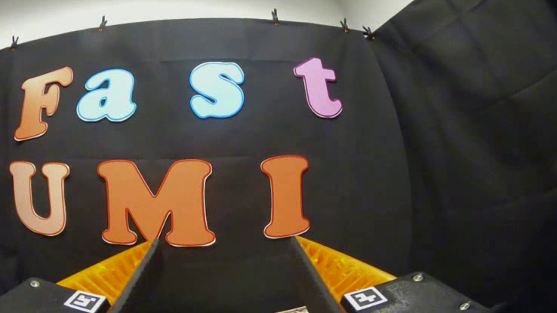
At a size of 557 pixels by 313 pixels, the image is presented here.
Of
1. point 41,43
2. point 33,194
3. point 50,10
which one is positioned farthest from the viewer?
point 50,10

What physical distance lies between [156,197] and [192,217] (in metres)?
0.132

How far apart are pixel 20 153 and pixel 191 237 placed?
0.789 m

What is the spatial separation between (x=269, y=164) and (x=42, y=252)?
36.70 inches

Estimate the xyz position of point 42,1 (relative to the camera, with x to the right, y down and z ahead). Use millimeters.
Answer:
(-1997, -1606, 962)

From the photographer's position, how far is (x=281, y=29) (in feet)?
3.353

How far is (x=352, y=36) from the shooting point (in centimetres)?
114.7

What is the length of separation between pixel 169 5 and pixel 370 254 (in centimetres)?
215.2

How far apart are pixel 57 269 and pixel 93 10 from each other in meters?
1.991

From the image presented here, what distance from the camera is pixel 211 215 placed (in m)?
0.728

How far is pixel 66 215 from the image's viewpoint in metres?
0.586

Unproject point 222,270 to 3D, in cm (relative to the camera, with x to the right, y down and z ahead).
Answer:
(-15.7, 41.9, 69.7)

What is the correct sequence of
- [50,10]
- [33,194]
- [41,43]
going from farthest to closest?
[50,10], [41,43], [33,194]

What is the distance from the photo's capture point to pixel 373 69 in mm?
1092

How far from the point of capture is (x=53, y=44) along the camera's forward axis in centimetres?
70.8

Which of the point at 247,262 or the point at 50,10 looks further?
the point at 50,10

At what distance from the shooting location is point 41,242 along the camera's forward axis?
529 millimetres

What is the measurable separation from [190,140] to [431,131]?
99.1cm

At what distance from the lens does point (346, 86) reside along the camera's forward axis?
3.313 feet

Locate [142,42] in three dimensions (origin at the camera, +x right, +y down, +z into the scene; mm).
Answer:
(-554, -556, 825)

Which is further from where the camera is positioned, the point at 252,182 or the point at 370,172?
the point at 370,172

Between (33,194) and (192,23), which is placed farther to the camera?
(192,23)

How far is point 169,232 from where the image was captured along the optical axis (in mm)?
672
